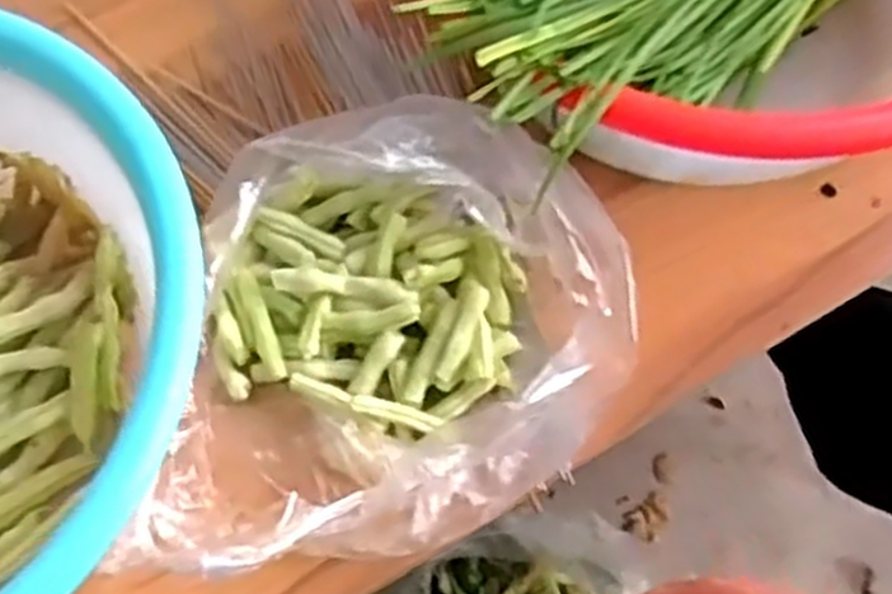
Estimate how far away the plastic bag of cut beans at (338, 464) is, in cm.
50.3
